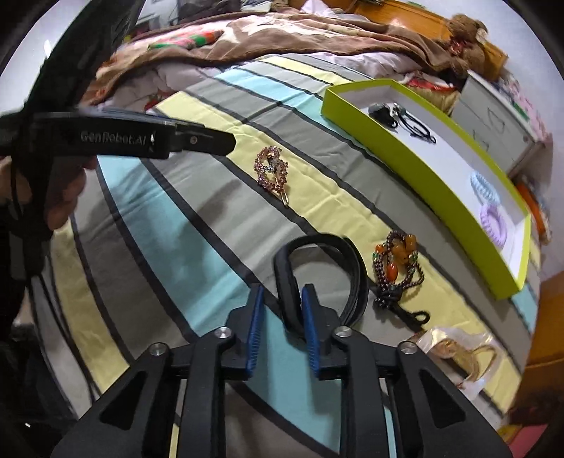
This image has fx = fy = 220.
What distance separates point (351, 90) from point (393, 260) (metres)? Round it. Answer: Around 0.20 m, point to point.
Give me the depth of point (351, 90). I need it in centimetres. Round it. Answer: The depth is 21 cm.
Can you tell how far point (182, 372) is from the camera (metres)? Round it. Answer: The camera is 0.06 m from point (182, 372).
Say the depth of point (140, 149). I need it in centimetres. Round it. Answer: About 8 cm from the camera.
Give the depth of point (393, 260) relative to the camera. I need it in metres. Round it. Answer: Its depth is about 0.13 m.
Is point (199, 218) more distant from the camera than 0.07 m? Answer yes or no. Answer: yes
